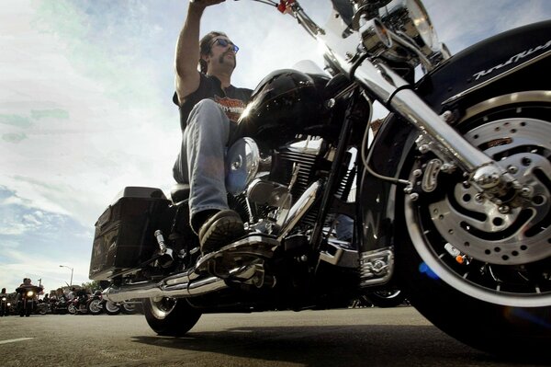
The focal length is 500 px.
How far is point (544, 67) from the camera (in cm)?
146.1
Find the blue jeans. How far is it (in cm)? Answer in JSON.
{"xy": [204, 157], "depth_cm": 208.3}
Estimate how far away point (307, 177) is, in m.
2.04
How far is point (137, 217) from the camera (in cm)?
290.7
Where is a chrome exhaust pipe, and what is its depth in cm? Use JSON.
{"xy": [164, 288], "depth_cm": 243.6}
